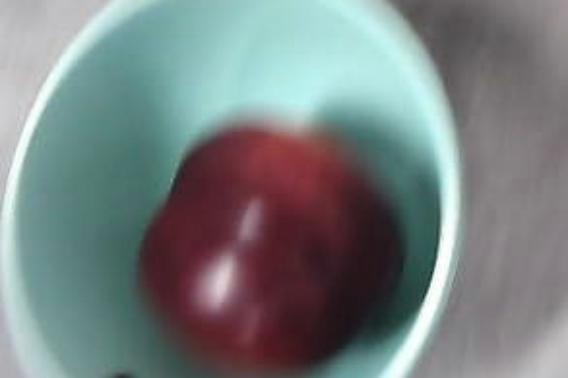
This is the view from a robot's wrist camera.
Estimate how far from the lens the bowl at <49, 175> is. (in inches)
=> 8.8 inches
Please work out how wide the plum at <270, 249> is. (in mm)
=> 55 millimetres
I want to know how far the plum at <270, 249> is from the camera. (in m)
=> 0.198 metres
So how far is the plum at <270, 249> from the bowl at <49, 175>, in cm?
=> 6.8 centimetres
